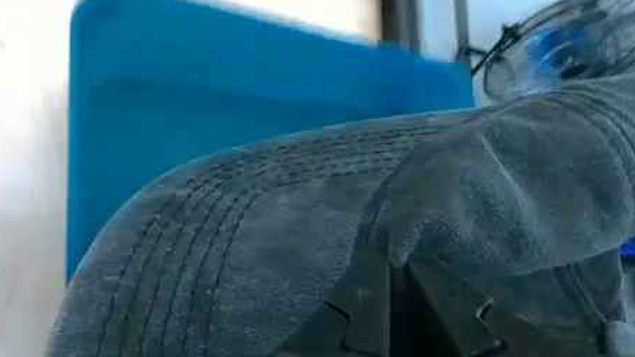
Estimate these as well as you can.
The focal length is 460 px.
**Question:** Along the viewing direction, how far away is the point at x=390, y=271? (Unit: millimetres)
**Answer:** 90 millimetres

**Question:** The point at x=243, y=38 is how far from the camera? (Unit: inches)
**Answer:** 7.3 inches

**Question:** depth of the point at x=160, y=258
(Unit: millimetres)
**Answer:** 116 millimetres

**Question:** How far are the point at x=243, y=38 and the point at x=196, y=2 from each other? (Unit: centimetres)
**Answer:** 2.7 centimetres

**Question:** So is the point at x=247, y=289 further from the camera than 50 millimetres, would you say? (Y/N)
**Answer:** Y

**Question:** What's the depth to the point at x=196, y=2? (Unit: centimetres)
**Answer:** 16.3 centimetres

